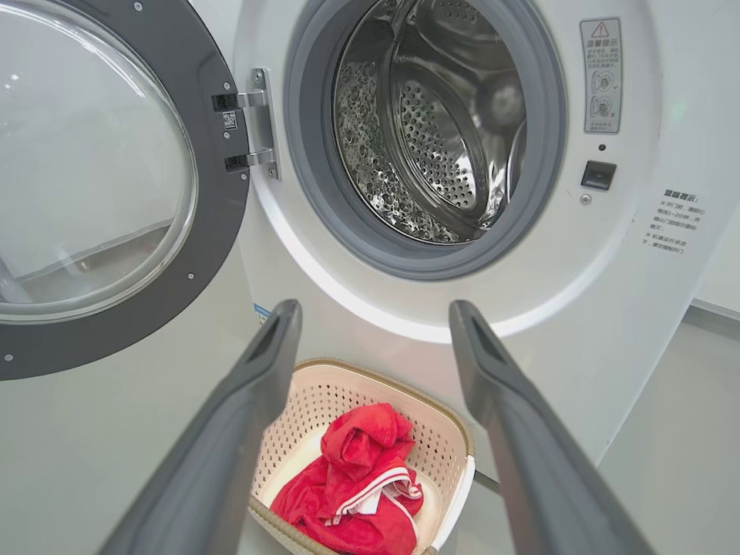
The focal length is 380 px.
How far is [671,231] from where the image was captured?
0.952 ft

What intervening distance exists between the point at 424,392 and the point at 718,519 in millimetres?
469

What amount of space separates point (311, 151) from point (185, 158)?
0.511 feet

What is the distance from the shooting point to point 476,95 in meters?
0.73

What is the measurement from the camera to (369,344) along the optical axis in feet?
1.77

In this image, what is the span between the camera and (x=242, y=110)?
47.6 cm

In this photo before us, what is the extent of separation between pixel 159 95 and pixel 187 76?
0.140 ft

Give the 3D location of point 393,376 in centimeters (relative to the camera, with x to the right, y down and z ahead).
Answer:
(3.4, 14.5, 54.2)

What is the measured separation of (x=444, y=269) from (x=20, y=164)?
16.62 inches

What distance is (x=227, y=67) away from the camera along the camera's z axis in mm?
454

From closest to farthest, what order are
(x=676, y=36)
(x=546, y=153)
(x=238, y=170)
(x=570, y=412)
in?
(x=676, y=36), (x=546, y=153), (x=570, y=412), (x=238, y=170)

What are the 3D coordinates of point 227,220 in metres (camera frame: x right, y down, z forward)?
(-0.182, -0.073, 0.483)

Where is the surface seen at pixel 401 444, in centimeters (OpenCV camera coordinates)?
(4.5, 23.5, 51.6)

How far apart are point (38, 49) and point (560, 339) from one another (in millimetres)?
540

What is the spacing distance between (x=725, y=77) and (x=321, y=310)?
0.48 m

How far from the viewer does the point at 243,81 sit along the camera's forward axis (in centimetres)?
47.9

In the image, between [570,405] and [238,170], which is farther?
[238,170]

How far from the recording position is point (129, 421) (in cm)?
63.8

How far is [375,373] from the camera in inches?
21.66

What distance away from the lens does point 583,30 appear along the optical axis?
0.29 m

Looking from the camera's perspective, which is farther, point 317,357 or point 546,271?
point 317,357

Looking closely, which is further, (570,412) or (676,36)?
(570,412)

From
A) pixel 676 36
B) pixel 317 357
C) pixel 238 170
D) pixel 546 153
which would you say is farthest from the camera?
pixel 317 357
